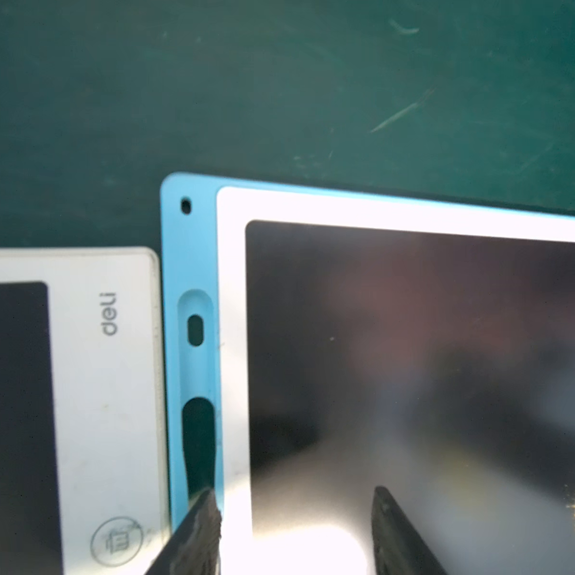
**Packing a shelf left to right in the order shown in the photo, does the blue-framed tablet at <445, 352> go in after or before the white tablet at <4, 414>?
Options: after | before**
after

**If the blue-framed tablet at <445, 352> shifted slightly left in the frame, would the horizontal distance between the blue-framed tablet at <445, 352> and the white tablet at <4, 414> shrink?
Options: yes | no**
yes

